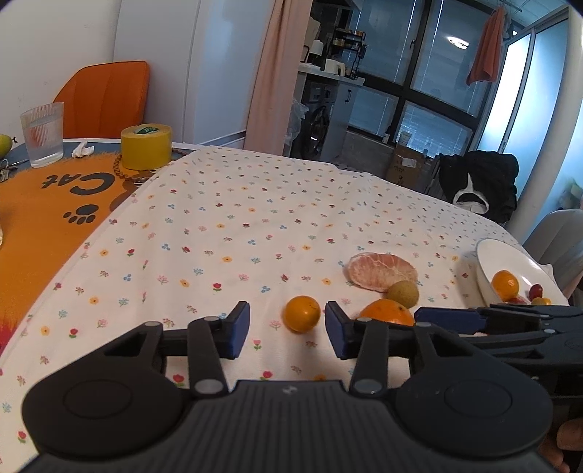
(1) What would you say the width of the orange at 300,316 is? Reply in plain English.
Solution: The orange at 300,316 is roughly 0.024 meters across.
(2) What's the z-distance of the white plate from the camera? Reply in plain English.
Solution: The distance between the lens and the white plate is 0.291 meters.
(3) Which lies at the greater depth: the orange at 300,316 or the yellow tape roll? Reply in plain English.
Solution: Between the orange at 300,316 and the yellow tape roll, the object deeper in the scene is the yellow tape roll.
